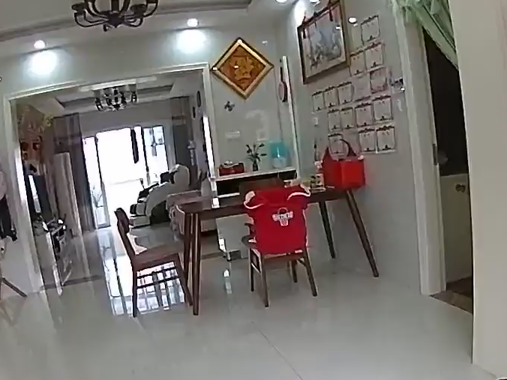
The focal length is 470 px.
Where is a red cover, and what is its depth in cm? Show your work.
Position in the image: (277, 211)
Edge pixels: (274, 188), (284, 254)
Span in pixels = √((284 - 274)² + (254 - 188)²) = 67 px
Physical span ≈ 47.0 cm
Depth = focal length · physical span / span in pixels = 470 · 47.0 / 67 = 329.7 cm
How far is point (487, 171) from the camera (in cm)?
182.8
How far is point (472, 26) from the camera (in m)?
1.701
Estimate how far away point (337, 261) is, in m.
4.378
